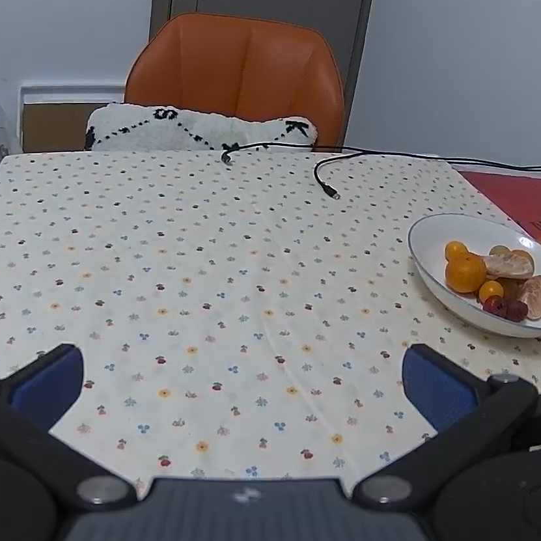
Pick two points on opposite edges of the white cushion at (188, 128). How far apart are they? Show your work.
Actual size ≈ 47.7 cm
Opposite edges: (87, 126), (316, 132)
Size in the image = sqrt((316 - 87)^2 + (132 - 126)^2) = 229 px
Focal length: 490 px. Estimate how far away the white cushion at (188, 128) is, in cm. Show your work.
Distance from the camera = focal length * actual size / size in the image = 490 * 47.7 / 229 = 102.1 cm
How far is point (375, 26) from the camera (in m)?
1.821
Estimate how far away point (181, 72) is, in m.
1.037
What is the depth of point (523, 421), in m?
0.078
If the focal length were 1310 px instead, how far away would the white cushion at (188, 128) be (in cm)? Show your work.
Distance from the camera = focal length * actual size / size in the image = 1310 * 47.7 / 229 = 272.9 cm
